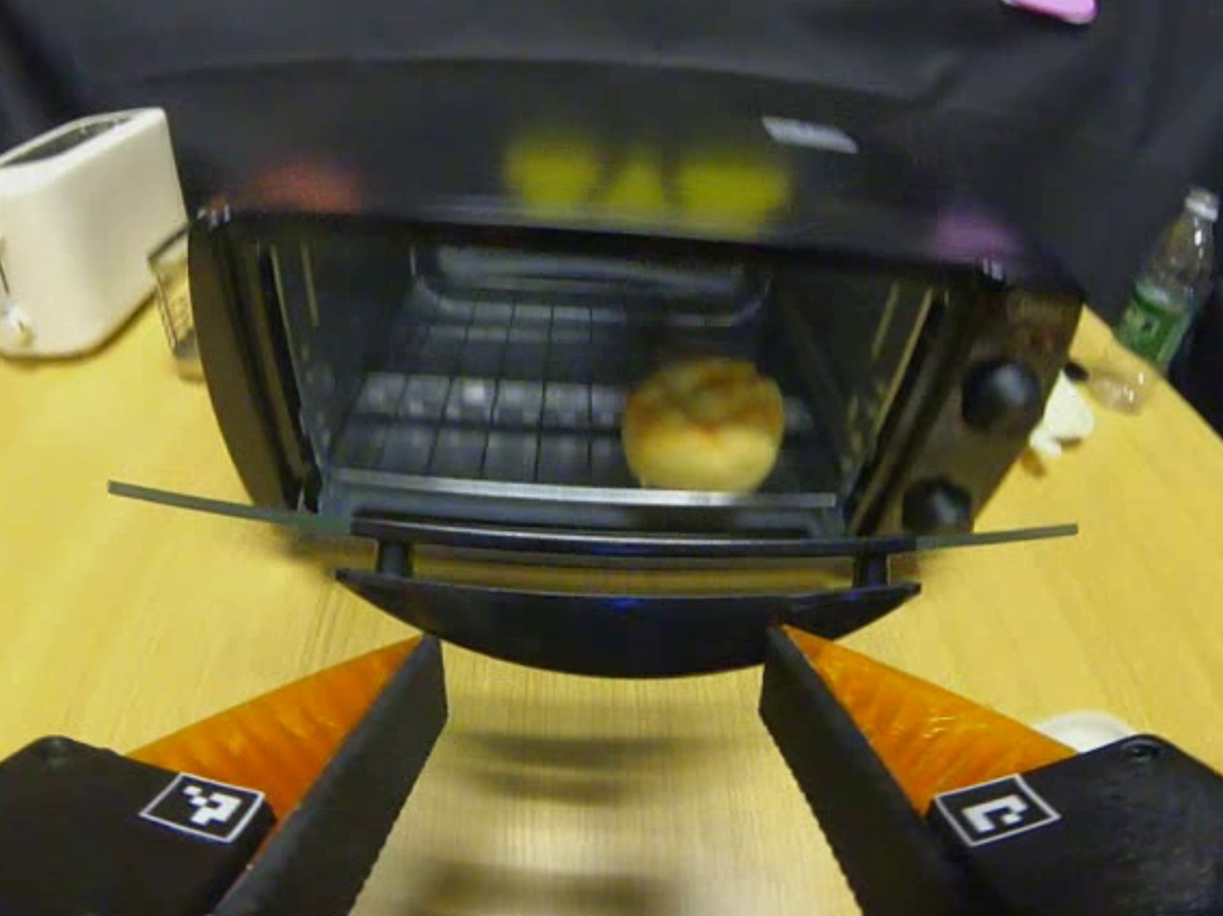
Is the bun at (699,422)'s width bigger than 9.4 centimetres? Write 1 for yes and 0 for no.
0

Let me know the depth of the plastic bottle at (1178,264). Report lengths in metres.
That's 0.387 metres.

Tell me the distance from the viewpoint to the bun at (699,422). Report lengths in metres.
It's about 0.265 metres away.

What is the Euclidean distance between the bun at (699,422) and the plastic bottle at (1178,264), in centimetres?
Approximately 41.7 centimetres.

